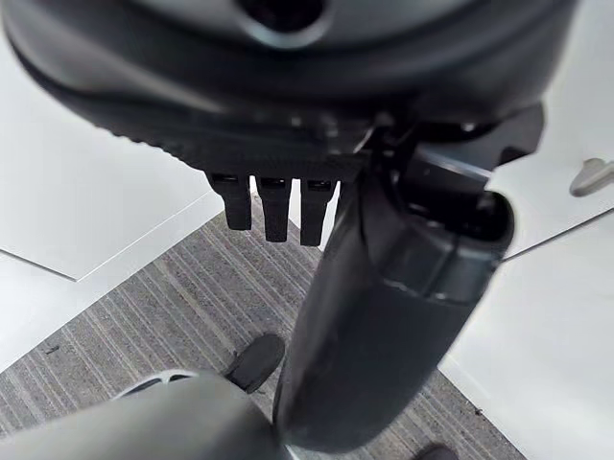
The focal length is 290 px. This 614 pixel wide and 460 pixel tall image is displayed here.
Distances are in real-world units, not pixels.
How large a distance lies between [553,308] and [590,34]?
8.20 inches

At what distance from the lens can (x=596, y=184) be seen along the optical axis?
5.44 inches

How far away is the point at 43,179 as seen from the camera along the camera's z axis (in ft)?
1.181

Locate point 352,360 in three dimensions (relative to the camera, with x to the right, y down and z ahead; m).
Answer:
(0.007, 0.025, 0.061)

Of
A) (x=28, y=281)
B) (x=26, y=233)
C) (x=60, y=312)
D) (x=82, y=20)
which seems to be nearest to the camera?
(x=82, y=20)

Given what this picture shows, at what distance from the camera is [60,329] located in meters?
0.599

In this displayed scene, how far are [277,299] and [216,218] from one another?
0.793ft

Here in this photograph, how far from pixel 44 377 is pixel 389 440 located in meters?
0.688

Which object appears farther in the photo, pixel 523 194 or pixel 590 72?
pixel 523 194

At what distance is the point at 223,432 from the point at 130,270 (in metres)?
0.649

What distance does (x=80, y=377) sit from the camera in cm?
57.5

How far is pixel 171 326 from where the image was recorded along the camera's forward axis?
0.610 m

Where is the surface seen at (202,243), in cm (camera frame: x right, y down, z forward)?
(-26.9, 0.7, 66.6)

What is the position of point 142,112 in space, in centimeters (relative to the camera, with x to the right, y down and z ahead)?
(-3.2, -2.3, 5.2)

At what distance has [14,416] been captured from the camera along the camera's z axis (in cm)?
54.6

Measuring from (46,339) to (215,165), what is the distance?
770mm

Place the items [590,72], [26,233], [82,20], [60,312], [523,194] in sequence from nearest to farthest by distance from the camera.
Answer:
[82,20] → [590,72] → [523,194] → [26,233] → [60,312]

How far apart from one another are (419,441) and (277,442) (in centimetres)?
61.2

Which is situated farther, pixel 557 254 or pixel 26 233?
pixel 26 233

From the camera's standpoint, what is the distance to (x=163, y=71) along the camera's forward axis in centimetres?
4.6

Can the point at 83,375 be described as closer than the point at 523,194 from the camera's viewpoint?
No

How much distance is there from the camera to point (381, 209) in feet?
0.170

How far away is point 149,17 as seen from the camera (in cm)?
4.1
